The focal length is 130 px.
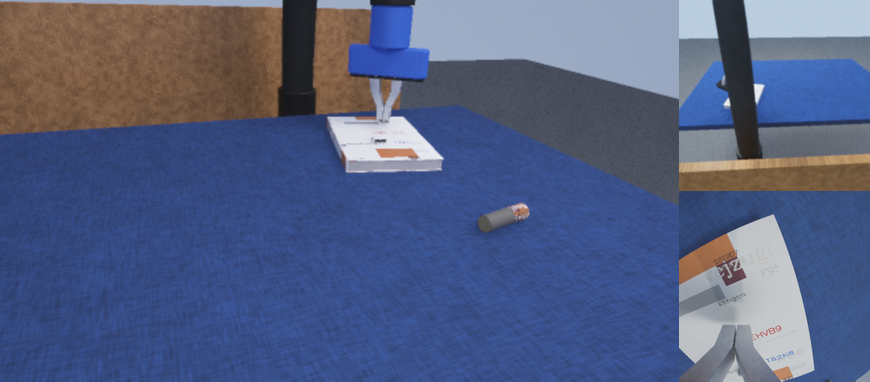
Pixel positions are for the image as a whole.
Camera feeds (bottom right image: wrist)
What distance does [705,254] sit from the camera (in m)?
0.081

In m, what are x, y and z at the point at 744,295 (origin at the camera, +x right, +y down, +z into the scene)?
(-0.024, 0.007, 0.099)

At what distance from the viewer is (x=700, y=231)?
8.9cm

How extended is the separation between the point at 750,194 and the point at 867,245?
148mm

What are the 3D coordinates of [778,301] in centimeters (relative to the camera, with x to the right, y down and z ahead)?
(0.3, 1.2, 10.7)

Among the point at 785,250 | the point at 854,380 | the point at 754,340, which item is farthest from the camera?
the point at 854,380

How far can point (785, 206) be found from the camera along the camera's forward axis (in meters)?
0.096

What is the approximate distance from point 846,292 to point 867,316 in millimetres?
91

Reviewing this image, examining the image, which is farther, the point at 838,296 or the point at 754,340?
the point at 838,296

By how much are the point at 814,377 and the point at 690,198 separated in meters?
0.361

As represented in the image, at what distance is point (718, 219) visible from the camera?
0.293 ft

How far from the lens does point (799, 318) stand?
0.119 meters

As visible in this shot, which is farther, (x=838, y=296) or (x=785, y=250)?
(x=838, y=296)

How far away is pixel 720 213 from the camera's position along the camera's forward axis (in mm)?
88

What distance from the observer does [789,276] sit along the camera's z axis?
10.1cm

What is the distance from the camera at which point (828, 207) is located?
103 millimetres

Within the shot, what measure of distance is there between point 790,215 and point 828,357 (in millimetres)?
232
